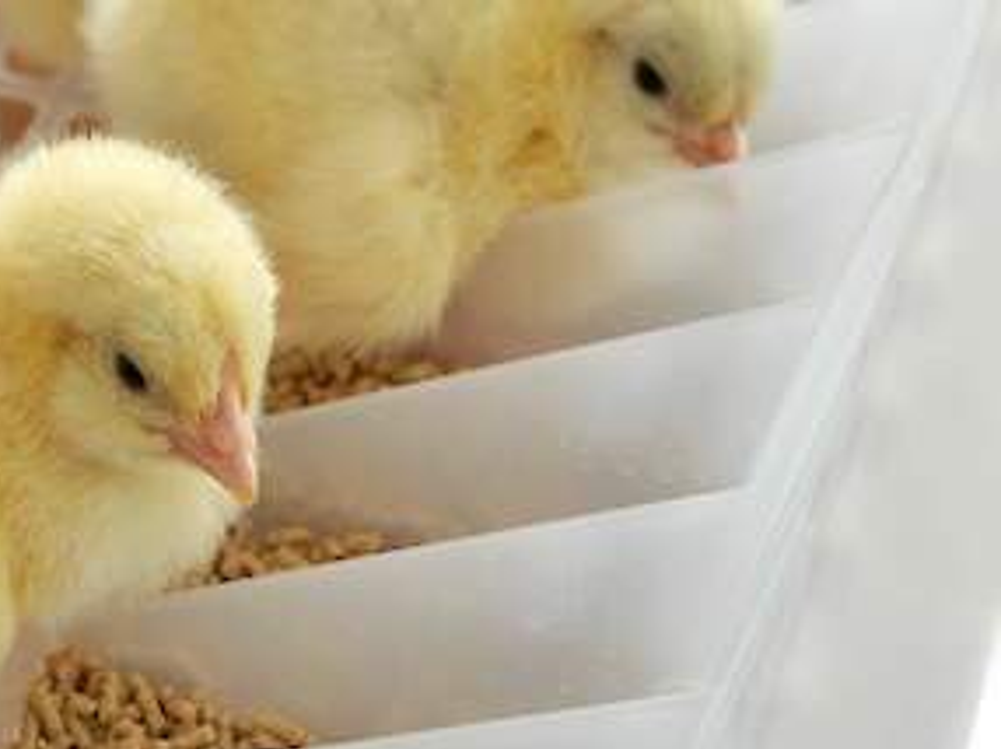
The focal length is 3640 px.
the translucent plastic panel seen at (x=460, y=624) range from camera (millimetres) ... 452
